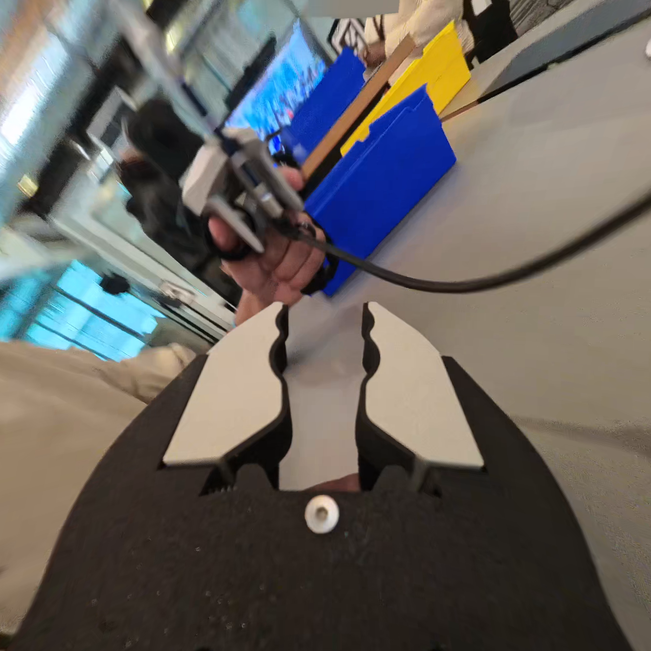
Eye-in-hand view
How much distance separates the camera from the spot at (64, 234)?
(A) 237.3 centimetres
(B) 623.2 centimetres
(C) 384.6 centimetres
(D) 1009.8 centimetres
C
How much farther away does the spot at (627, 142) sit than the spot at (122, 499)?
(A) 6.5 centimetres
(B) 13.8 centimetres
B
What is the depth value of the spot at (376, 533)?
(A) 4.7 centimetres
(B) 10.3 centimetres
A
